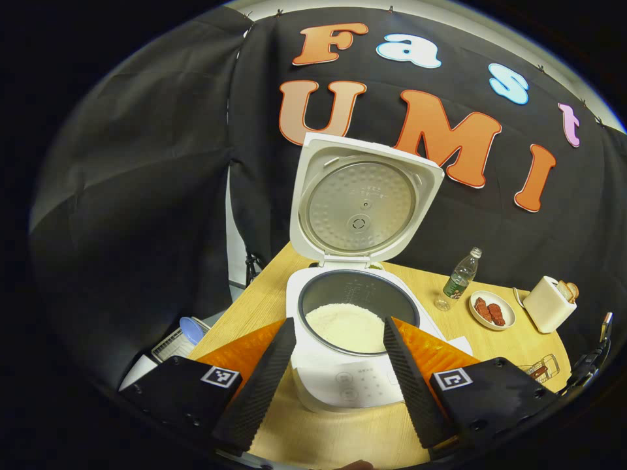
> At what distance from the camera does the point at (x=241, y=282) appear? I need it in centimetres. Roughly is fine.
I'd say 127 cm.
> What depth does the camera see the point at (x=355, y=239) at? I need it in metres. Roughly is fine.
The camera is 0.40 m from the point at (x=355, y=239).
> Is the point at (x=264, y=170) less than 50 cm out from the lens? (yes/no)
no
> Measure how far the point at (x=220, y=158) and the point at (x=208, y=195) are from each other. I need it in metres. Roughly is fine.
They're about 0.18 m apart.
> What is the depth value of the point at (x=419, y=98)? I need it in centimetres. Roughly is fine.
About 45 cm from the camera.
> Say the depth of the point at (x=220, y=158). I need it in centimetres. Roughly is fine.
76 cm from the camera.
